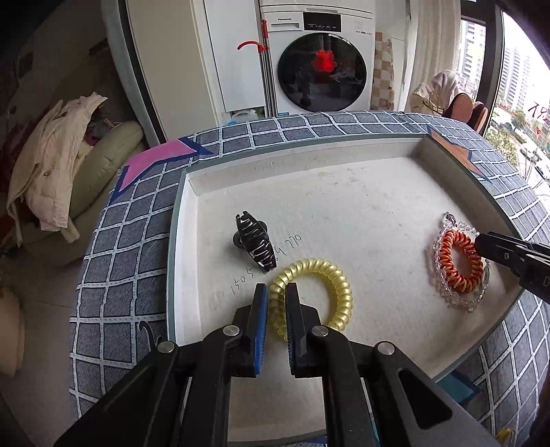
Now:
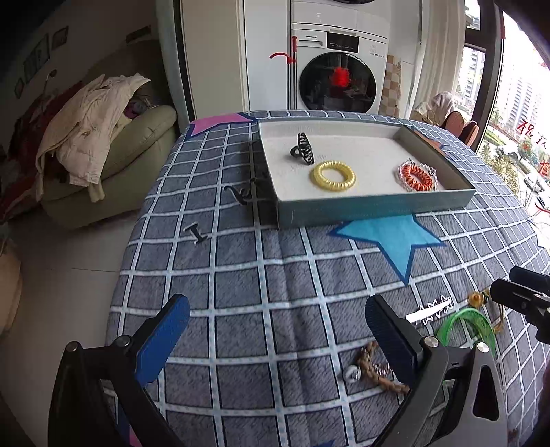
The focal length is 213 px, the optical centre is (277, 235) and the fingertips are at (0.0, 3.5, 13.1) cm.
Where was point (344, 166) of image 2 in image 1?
[329, 269]
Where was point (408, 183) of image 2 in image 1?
[448, 281]
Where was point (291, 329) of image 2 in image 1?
out of view
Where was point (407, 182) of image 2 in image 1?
[446, 279]
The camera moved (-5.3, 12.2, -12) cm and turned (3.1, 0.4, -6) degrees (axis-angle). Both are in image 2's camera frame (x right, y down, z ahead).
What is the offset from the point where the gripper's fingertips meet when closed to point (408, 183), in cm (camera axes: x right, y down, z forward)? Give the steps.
Match in image 1: (448, 281)
Lens distortion: too large to triangulate
Depth by eye ~ 23.8 cm
Right of the camera ~ 17.5 cm
Down from the camera ~ -6.9 cm
From the fingertips = (right, down, depth) - fingertips = (17.5, -6.9, 23.8) - (0.0, 3.5, 13.1) = (17.5, -10.4, 10.7) cm
Between the fingers? no
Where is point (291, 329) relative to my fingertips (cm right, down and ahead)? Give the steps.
Match in image 1: out of view, so can't triangulate
Depth by eye ~ 14.1 cm
Right of the camera ~ 1.0 cm
Down from the camera ~ 6.7 cm
From the fingertips = (right, down, depth) - fingertips = (1.0, 6.7, 14.1) - (0.0, 3.5, 13.1) = (1.0, 3.2, 1.0) cm
Between the fingers? no
